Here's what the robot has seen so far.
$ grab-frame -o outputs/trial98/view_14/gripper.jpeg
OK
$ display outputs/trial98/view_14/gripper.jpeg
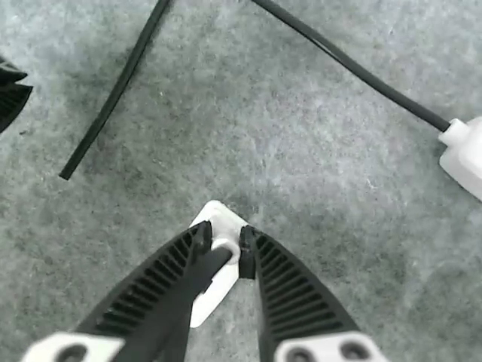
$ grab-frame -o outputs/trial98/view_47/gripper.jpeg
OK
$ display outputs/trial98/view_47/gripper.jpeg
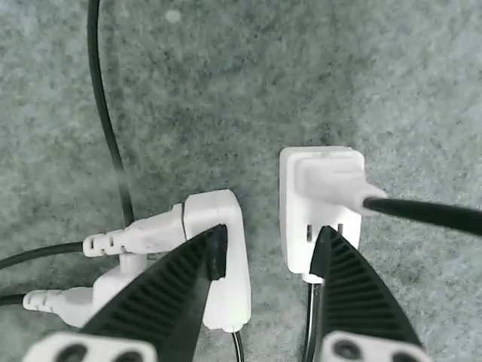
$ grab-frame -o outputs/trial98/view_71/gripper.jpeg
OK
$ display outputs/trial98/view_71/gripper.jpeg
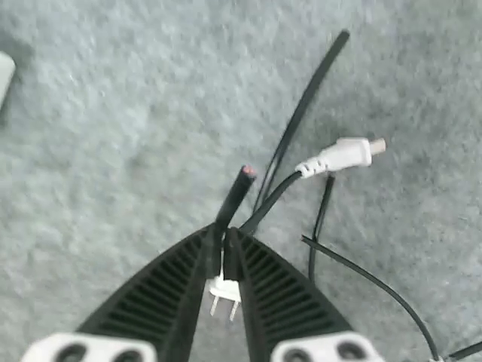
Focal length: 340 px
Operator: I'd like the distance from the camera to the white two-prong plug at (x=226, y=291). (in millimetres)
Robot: About 220 millimetres
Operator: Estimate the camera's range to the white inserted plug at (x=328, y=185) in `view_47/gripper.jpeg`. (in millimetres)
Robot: About 111 millimetres
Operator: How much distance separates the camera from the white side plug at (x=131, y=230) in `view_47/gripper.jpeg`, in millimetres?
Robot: About 132 millimetres
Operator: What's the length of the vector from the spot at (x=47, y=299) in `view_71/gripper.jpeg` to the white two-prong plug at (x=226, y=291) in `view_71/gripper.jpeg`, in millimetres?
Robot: About 112 millimetres
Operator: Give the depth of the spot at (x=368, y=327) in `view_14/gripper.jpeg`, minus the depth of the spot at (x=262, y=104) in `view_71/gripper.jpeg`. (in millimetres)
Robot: -39 millimetres
